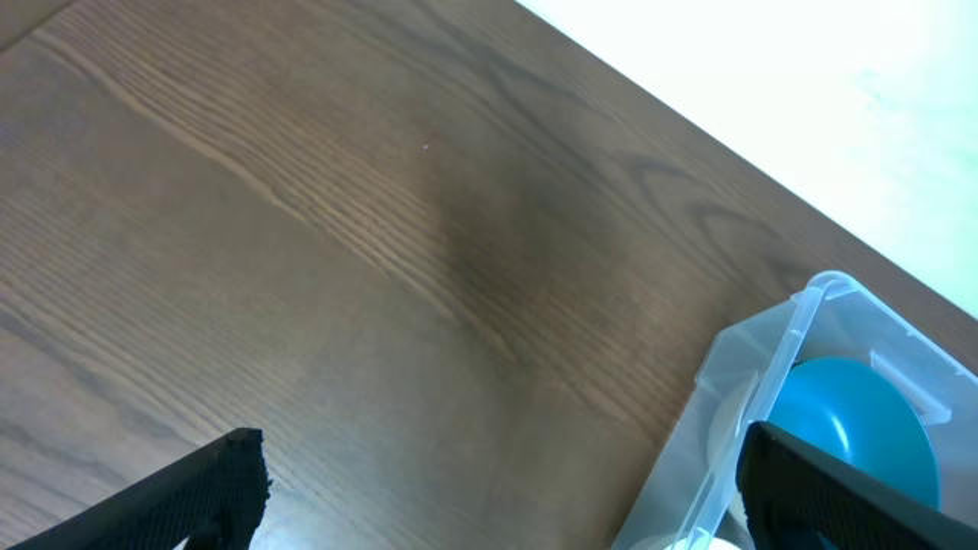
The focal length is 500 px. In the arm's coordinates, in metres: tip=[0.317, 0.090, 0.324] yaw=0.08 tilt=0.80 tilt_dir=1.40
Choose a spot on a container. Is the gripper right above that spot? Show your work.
Container: pixel (833, 321)
Where the gripper would land: (386, 436)
Error right in the picture ≈ 0.349 m
Error up in the picture ≈ 0.093 m
Picture right, in the arm's axes = (cos(yaw), sin(yaw)) = (cos(0.08), sin(0.08)) = (0.997, 0.080)
Picture up, in the arm's axes = (-sin(yaw), cos(yaw)) = (-0.080, 0.997)
Move = error right × picture right + error up × picture up = 0.349 × (0.997, 0.080) + 0.093 × (-0.080, 0.997) = (0.341, 0.121) m
Target = tip + move = (0.317, 0.090) + (0.341, 0.121) = (0.658, 0.211) m
Distance to move = √(0.341² + 0.121²) = 0.362 m
Lined up (within 0.02 m)? 0.362 ≥ 0.02, so no
